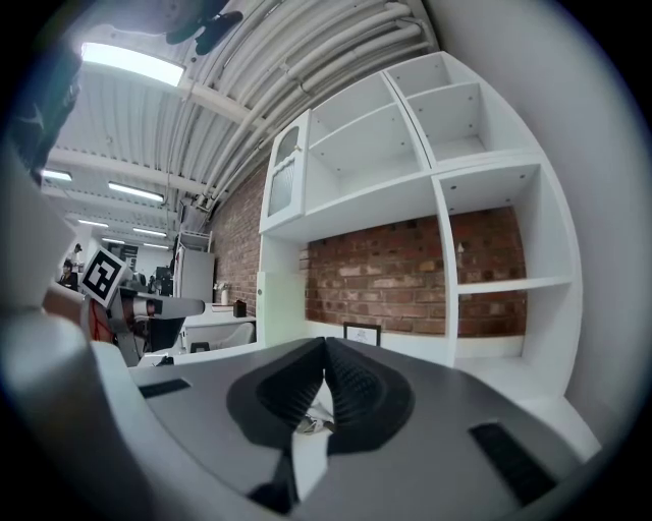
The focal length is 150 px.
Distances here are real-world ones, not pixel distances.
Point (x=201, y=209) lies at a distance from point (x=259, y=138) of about 2.30 m.
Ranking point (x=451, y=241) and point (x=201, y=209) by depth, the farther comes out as point (x=201, y=209).
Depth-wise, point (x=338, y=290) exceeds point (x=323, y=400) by 0.49 m.
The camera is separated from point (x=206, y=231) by 3.37 m.
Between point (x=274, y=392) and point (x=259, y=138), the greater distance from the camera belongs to point (x=259, y=138).
